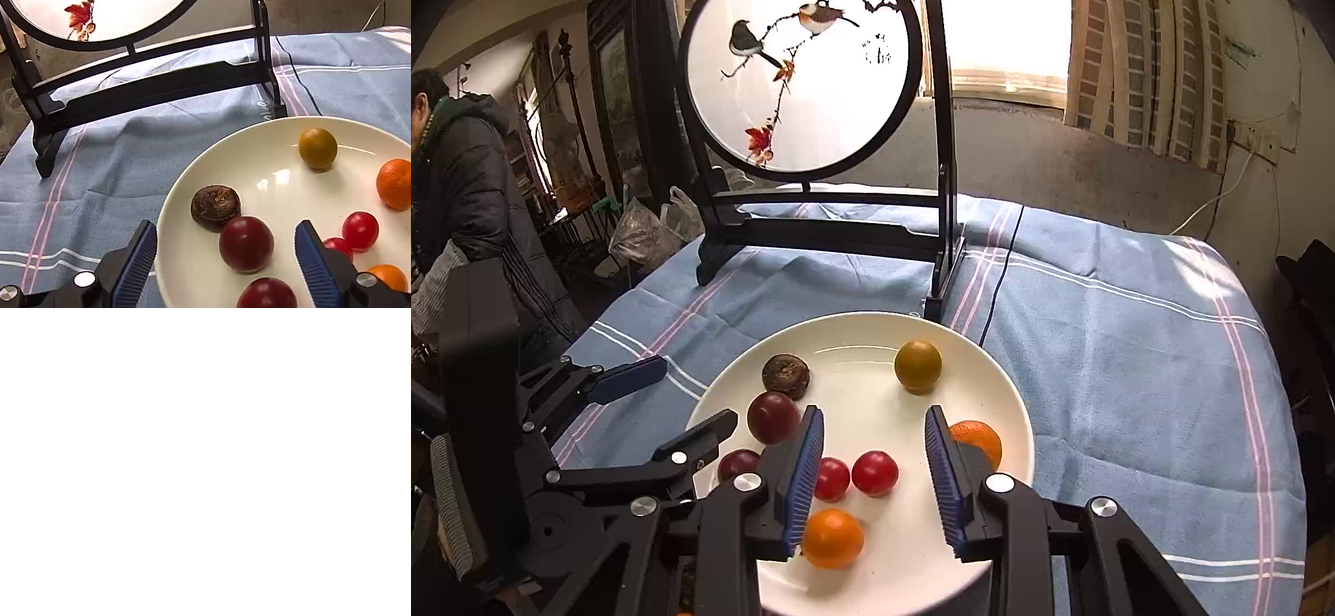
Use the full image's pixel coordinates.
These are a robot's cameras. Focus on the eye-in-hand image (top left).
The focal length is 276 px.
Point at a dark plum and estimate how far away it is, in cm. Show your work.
Location: (246, 244)
Edge pixels: (218, 243), (274, 246)
Size in pixels = √((274 − 218)² + (246 − 243)²) = 56 px
Actual size ≈ 4.0 cm
Depth = focal length × actual size ÷ size in pixels = 276 × 4.0 ÷ 56 = 19.7 cm
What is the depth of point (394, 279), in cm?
13.8
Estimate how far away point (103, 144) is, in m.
0.356
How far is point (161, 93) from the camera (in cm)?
36.6
